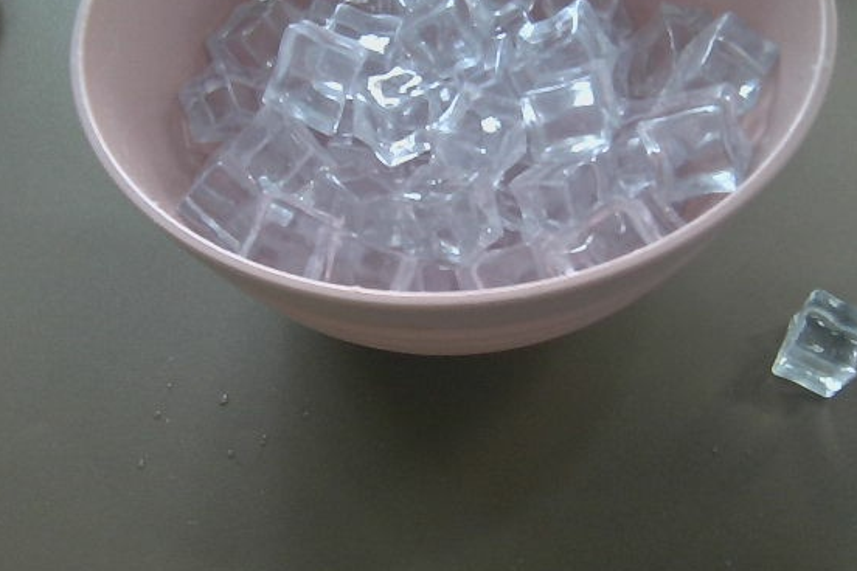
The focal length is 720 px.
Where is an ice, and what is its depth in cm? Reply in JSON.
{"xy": [828, 335], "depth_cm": 23.1}
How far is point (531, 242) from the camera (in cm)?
19.7
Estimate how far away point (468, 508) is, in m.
0.222
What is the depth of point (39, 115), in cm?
31.3
